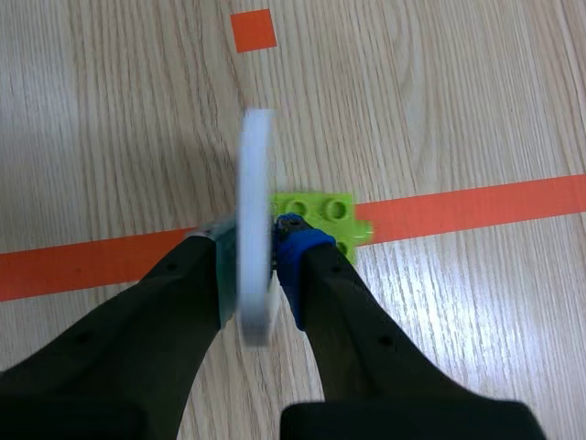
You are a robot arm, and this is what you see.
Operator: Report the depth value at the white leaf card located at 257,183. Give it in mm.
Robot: Approx. 90 millimetres
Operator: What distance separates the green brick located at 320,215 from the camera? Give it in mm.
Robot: Approx. 145 millimetres
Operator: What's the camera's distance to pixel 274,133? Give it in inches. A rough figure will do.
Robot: Approx. 7 inches
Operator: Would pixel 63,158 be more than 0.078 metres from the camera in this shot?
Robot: Yes
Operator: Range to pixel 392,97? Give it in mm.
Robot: Approx. 181 millimetres
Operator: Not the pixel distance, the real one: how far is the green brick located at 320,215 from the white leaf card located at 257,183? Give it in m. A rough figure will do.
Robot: Approx. 0.06 metres
